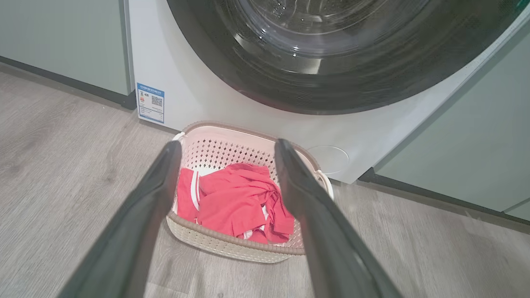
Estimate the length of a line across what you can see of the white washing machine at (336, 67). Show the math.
Physical span ≈ 66.3 cm
Edge pixels: (133, 67), (479, 67)
Span in the image = 479 − 133 = 346 px
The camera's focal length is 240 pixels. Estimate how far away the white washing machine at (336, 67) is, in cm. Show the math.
Distance = focal length × physical span / span in the image = 240 × 66.3 / 346 = 46.0 cm
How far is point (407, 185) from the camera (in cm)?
65.2
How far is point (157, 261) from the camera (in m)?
0.454
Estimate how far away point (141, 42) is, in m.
0.482
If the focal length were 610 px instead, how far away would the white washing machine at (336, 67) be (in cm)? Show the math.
Distance = focal length × physical span / span in the image = 610 × 66.3 / 346 = 116.9 cm
